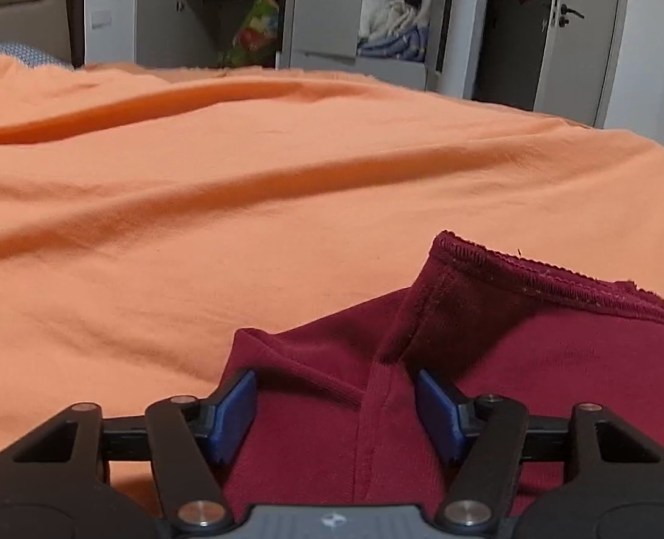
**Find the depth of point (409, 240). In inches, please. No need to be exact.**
10 in.

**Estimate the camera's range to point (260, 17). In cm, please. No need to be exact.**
243 cm.

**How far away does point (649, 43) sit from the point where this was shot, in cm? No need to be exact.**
196 cm.

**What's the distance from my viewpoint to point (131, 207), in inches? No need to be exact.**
9 in.

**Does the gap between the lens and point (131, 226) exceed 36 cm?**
No.

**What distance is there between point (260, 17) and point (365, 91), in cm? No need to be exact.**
233 cm.

